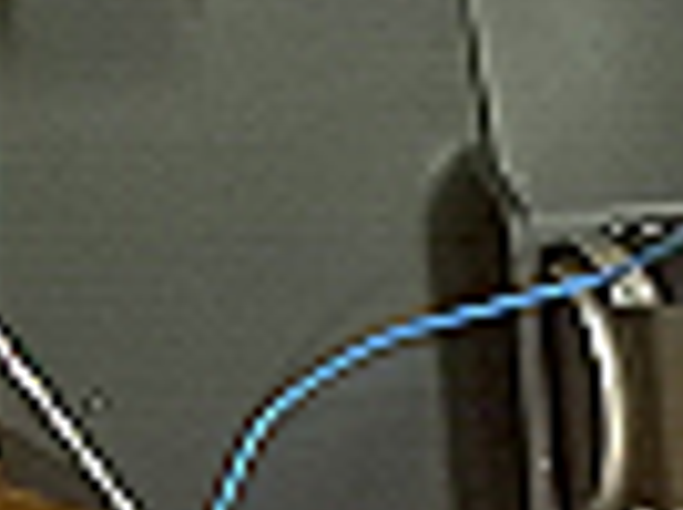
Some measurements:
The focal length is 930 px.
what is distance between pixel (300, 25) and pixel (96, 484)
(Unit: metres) About 0.223 metres apart.
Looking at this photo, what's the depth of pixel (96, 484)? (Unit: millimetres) Roughly 406 millimetres from the viewpoint.
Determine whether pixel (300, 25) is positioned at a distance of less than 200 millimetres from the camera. No.
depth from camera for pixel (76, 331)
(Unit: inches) 15.9 inches, roughly.
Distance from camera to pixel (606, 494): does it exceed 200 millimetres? Yes.
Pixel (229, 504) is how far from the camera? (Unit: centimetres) Estimated at 39.7 centimetres.
